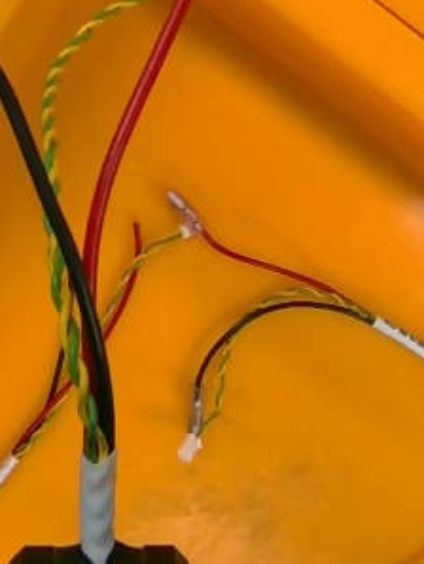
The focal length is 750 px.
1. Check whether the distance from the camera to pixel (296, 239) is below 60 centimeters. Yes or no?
Yes
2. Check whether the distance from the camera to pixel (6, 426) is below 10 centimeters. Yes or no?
No
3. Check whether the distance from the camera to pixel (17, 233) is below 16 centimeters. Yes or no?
No
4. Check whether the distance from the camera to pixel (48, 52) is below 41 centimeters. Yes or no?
Yes
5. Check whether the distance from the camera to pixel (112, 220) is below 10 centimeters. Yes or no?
No
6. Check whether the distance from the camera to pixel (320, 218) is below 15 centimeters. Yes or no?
No
